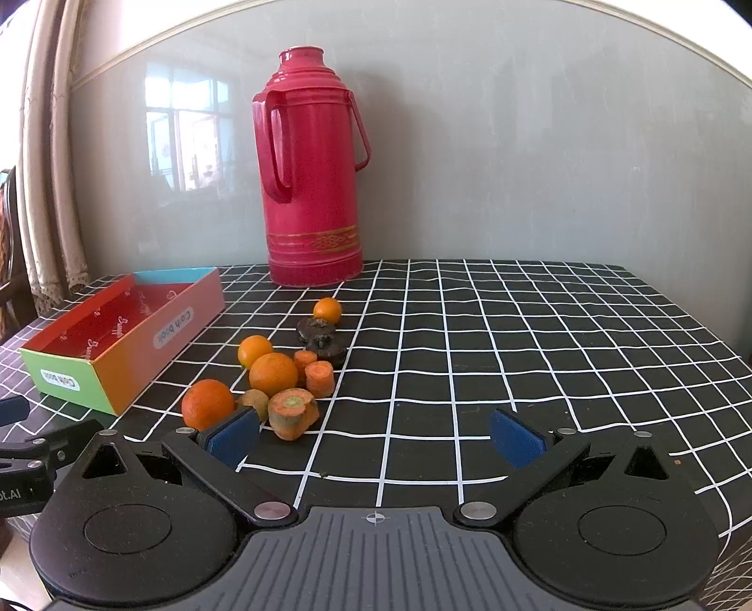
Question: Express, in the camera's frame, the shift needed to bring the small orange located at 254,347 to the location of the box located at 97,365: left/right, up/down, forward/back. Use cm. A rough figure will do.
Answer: 12cm left, then 1cm down, then 8cm back

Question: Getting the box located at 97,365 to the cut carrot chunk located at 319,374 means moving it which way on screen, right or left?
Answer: right

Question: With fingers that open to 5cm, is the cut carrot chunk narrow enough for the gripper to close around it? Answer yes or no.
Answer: yes

